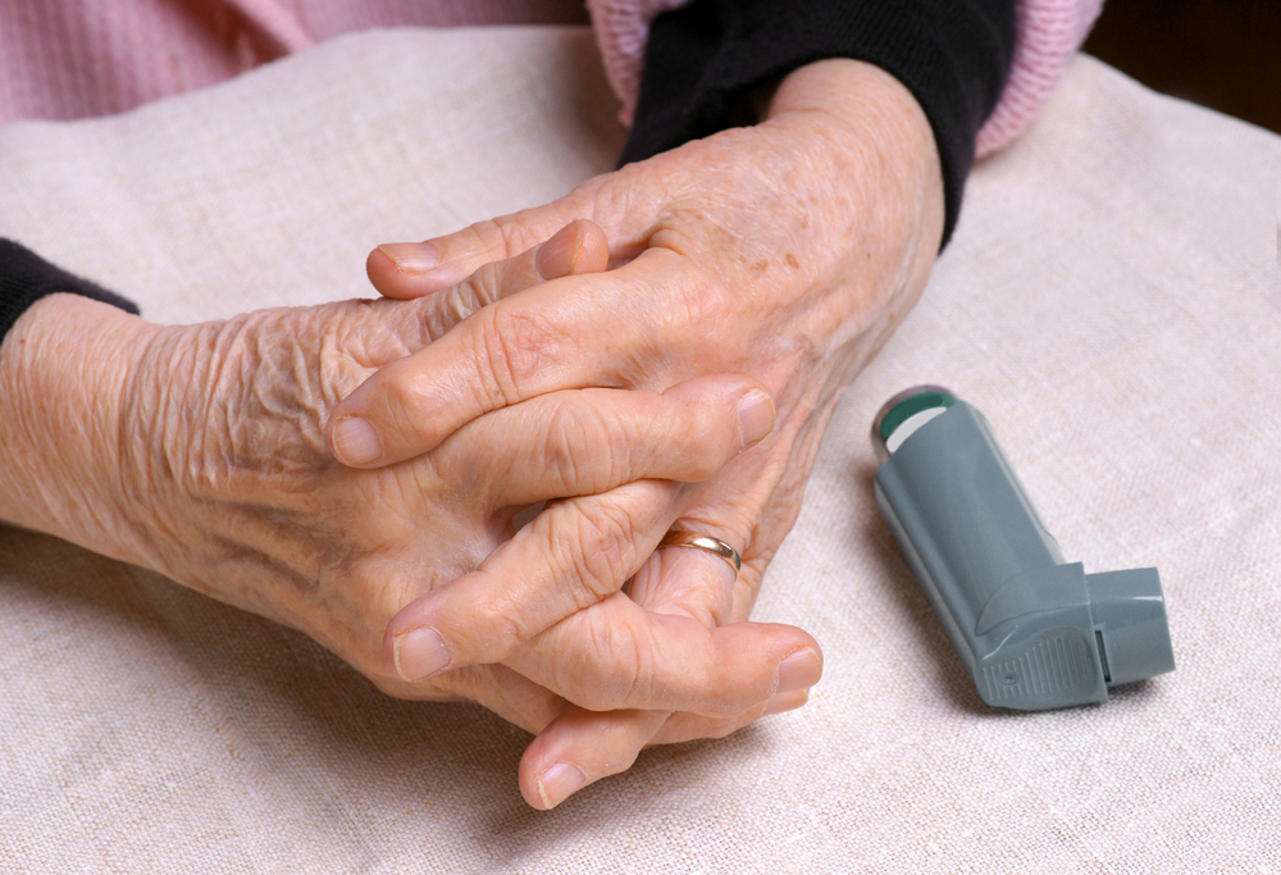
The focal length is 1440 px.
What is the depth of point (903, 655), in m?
0.335
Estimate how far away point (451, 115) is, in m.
0.460
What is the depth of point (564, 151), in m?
0.462
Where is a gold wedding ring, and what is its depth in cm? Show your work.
Pixel: (703, 545)
Edge pixels: (662, 536), (742, 557)
Size in pixels = sqrt((742 - 662)^2 + (557 - 536)^2) = 83 px
Real size ≈ 1.9 cm
Depth = focal length * real size / size in pixels = 1440 * 1.9 / 83 = 33.0 cm
